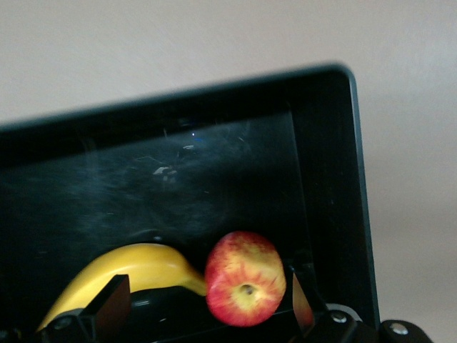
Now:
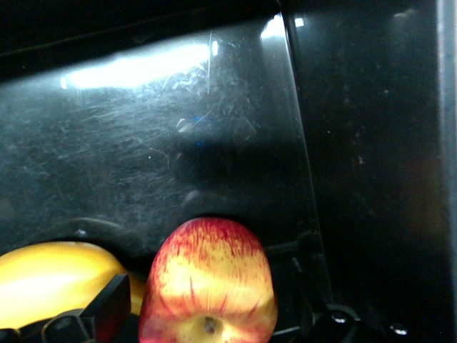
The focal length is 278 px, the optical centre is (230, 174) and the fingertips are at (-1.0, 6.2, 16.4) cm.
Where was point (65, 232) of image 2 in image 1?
[146, 237]
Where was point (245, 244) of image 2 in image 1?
[267, 246]
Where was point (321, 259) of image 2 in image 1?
[310, 267]
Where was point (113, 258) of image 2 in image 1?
[181, 253]
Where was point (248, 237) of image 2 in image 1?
[268, 243]
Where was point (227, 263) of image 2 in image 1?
[259, 256]
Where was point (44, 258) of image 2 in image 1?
[144, 251]
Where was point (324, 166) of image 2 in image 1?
[313, 202]
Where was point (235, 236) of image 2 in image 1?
[260, 242]
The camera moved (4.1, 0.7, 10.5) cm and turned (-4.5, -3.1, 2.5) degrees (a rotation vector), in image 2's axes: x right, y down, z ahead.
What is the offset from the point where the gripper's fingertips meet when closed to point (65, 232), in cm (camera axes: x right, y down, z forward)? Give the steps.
Match in image 1: (146, 237)
Lens distortion: small
With the camera's turn undone = (146, 237) rotated by (4.5, 3.1, -2.5) degrees = (166, 217)
Parallax in x = 166 - 65 = 101 px
Pixels from centre = 166 - 230 = -64 px
Depth = (focal length × move right - pixels from centre × move ahead) / parallax = (278 × 4.1 - (-64) × 10.5) / 101 = (1139.8 - (-672)) / 101 = 1811.8 / 101 = 17.9 cm
Right of the camera ≈ -10.8 cm
Down from the camera ≈ 3.8 cm
From the fingertips = (right, down, depth) - fingertips = (-10.8, 3.8, 17.9) - (-1.0, 6.2, 16.4) = (-9.8, -2.4, 1.5) cm
Is that point where the fingertips would close? no
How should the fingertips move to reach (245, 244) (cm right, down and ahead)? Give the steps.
Match in image 1: (267, 246)
Lens distortion: small
With the camera's turn undone = (267, 246) rotated by (4.5, 3.1, -2.5) degrees = (284, 222)
Parallax in x = 284 - 245 = 39 px
Pixels from centre = 284 - 230 = 54 px
Depth = (focal length × move right - pixels from centre × move ahead) / parallax = (278 × 4.1 - 54 × 10.5) / 39 = (1139.8 - 567) / 39 = 572.8 / 39 = 14.7 cm
Right of the camera = (x - centre x) × depth / focal length = (245 - 230) × 14.7 / 278 = 0.8 cm
Down from the camera = (y - centre y) × depth / focal length = (244 - 174) × 14.7 / 278 = 3.7 cm
From the fingertips = (right, down, depth) - fingertips = (0.8, 3.7, 14.7) - (-1.0, 6.2, 16.4) = (1.8, -2.5, -1.7) cm
Is that point where the fingertips would close? no
